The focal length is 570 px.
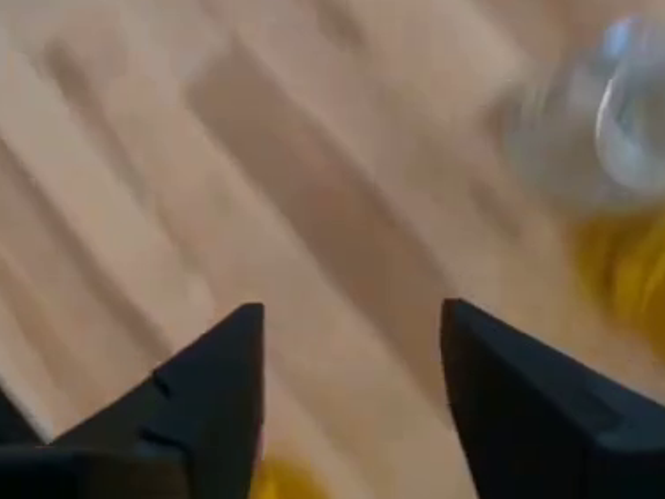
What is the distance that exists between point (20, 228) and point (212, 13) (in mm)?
153

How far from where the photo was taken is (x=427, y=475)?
0.289m

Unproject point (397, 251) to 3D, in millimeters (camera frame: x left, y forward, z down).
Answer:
(-30, 273, 1)

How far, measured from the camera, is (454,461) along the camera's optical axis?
0.286 metres

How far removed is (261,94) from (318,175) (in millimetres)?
47

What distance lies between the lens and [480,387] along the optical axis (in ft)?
0.288

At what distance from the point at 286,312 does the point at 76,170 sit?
131 mm

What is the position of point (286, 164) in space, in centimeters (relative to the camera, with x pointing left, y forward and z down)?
(2.2, 27.3, -4.1)

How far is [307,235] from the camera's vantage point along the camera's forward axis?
0.277m

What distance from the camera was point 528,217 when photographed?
0.860ft

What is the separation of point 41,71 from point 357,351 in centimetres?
21.4

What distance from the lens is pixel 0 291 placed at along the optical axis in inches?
12.00

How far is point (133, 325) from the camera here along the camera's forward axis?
297mm

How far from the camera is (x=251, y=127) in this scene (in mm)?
272

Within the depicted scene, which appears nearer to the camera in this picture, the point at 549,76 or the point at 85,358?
the point at 549,76

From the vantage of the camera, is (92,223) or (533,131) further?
(92,223)

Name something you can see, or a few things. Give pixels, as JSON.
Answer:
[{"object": "clear vase", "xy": [634, 111]}]

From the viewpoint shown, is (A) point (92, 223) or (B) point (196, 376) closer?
(B) point (196, 376)
